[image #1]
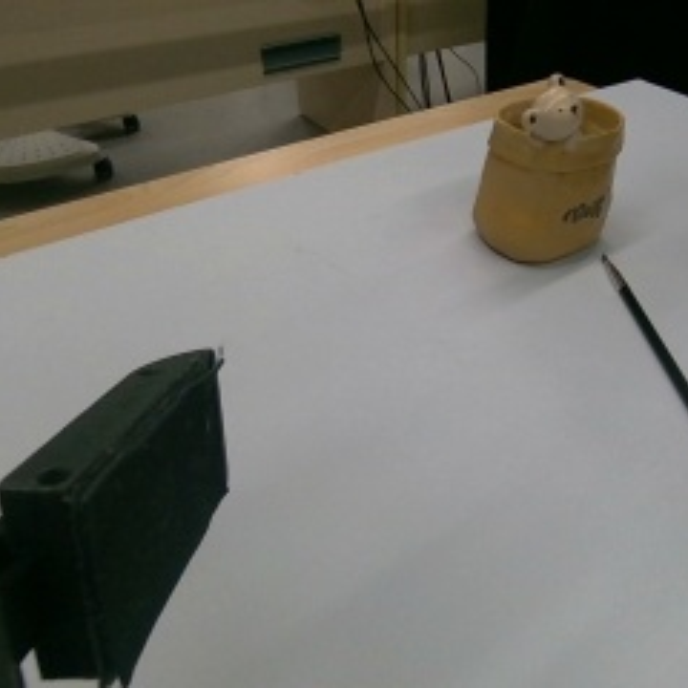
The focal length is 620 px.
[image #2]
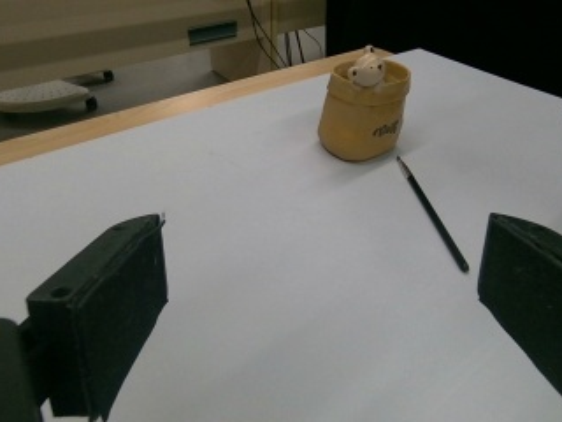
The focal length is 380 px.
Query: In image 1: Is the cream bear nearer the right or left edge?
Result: Right.
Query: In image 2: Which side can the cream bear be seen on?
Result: Right.
